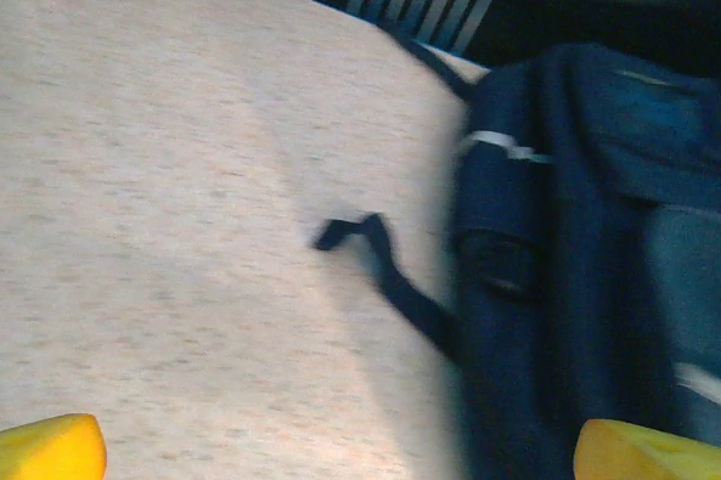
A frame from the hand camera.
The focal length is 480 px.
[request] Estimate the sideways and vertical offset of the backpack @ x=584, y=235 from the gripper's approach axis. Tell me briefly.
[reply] The gripper should go 13.2 cm right and 2.5 cm down.
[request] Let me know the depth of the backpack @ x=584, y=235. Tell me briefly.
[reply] Somewhere near 25.4 cm.
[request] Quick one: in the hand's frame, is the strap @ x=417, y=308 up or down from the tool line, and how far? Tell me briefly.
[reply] You'd move 8.0 cm down.
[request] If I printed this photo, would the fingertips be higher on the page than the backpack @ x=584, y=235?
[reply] No.
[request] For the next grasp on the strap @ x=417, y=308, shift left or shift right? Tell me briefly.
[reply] right
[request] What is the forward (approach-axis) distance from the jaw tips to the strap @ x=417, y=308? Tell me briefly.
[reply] Around 18.4 cm forward.
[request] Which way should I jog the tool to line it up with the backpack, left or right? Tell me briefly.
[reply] I'm going with right.
